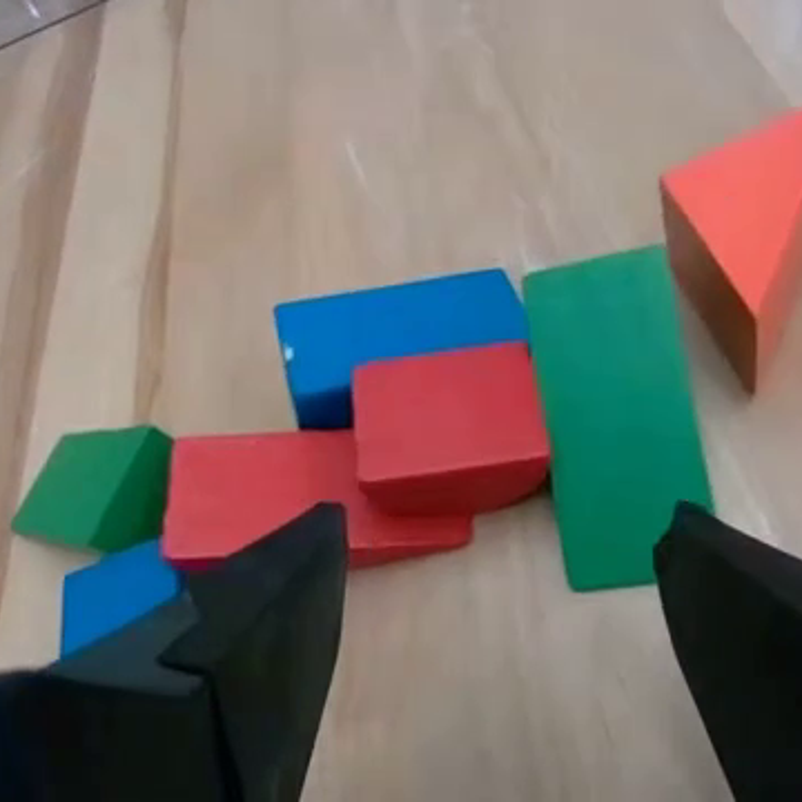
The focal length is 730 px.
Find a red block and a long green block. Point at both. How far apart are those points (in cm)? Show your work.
Red block: pixel (451, 433), depth ≈ 14.5 cm
Long green block: pixel (604, 326), depth ≈ 14.6 cm
Difference across the image ≈ 3.8 cm
Depth difference = 14.6 − 14.5 = 0.1 cm
Straight-line distance = √(difference across the image² + depth difference²) = √(3.8² + 0.1²) = 3.8 cm
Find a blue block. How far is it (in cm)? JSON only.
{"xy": [114, 591], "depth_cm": 15.5}
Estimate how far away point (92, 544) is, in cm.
16.0
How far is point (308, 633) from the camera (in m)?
0.082
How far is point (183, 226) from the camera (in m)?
0.247
